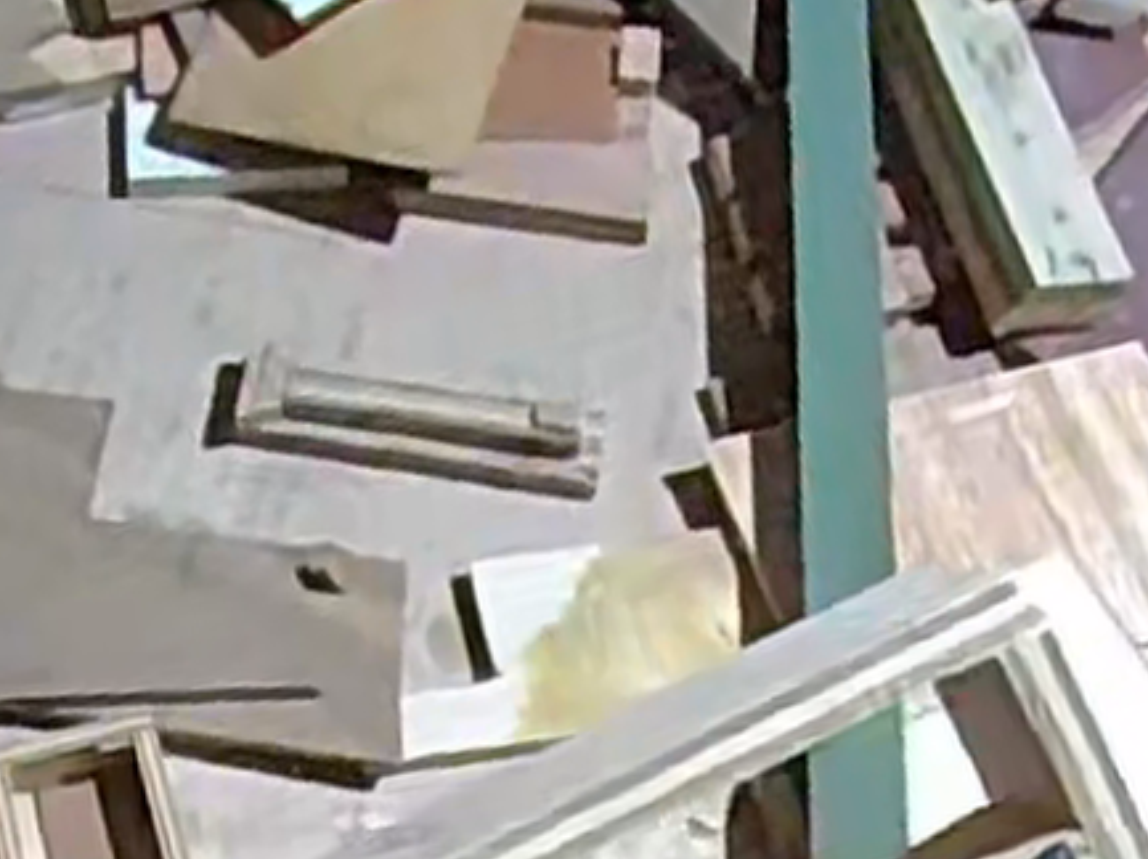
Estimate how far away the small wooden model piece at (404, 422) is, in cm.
86.8
